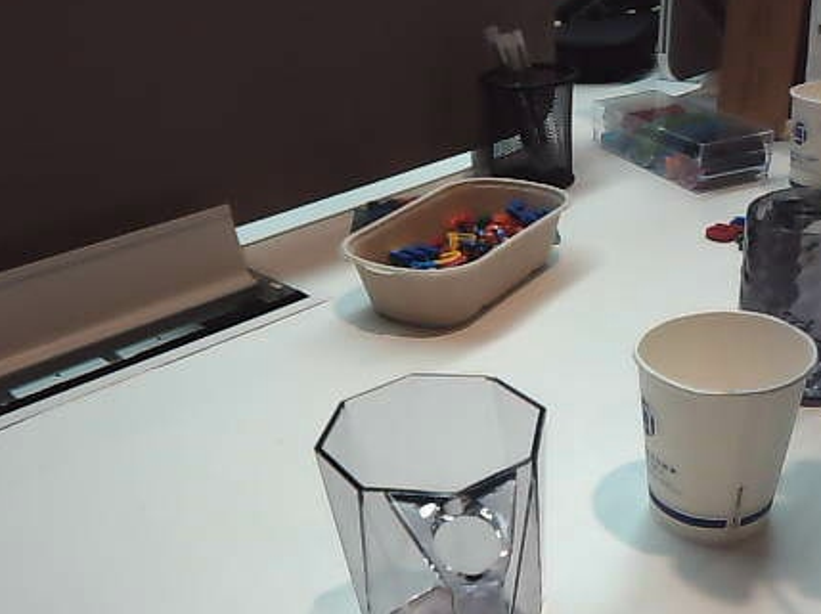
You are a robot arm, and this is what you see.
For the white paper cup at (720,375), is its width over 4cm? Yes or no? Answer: Yes
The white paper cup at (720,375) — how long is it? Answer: Approximately 10.1cm
